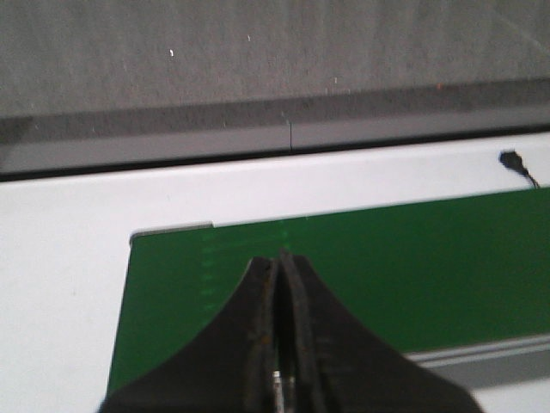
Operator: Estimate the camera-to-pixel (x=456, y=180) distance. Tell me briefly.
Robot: Looking through the camera, pixel (x=456, y=180) is about 21.7 in away.
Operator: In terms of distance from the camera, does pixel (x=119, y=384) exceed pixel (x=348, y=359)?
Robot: Yep
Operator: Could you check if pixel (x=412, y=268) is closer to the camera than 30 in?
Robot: Yep
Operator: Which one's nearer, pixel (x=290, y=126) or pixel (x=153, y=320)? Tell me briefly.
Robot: Of the two, pixel (x=290, y=126) and pixel (x=153, y=320), the one nearest the camera is pixel (x=153, y=320).
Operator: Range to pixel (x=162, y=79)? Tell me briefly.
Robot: The camera sees pixel (x=162, y=79) at a depth of 20.0 in.
